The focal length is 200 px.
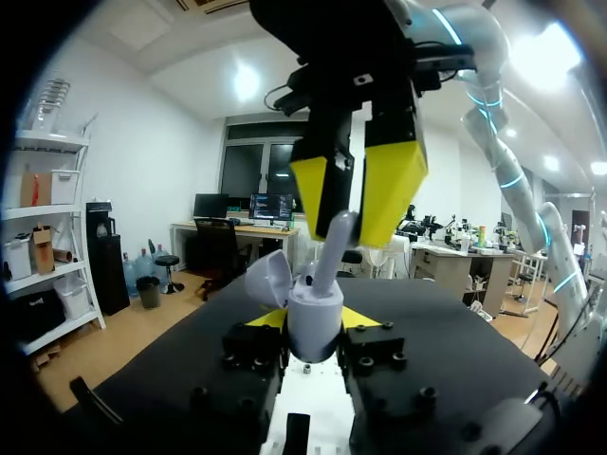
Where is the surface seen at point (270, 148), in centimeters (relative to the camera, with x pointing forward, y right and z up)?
(301.6, -68.3, 136.7)

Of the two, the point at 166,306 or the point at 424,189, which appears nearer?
the point at 166,306

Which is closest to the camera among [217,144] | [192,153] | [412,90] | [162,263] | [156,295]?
[412,90]

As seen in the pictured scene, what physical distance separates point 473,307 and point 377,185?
5.572 feet

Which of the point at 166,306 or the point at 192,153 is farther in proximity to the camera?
the point at 192,153

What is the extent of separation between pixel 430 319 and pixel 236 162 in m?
3.445

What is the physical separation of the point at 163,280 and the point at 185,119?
2219mm

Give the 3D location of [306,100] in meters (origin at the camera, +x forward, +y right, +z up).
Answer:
(0.113, -0.004, 0.088)

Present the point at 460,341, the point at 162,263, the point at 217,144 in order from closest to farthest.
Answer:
the point at 460,341 < the point at 162,263 < the point at 217,144

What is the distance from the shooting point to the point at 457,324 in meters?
0.326

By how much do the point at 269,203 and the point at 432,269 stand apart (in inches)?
79.01

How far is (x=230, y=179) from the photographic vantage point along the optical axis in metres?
3.135

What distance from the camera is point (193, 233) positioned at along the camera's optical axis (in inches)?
104.18

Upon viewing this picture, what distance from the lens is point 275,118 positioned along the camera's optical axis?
9.360ft

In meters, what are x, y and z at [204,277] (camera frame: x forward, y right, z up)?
(2.393, -1.476, -0.619)

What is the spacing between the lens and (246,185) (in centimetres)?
311.4

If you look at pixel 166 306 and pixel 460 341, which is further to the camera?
pixel 166 306

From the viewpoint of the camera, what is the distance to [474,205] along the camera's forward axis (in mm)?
2407

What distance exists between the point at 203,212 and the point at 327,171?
291.6 centimetres

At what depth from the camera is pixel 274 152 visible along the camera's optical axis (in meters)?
3.017

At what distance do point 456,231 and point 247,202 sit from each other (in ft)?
10.299

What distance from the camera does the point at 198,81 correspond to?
1598 millimetres

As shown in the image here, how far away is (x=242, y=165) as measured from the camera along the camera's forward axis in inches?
121.79
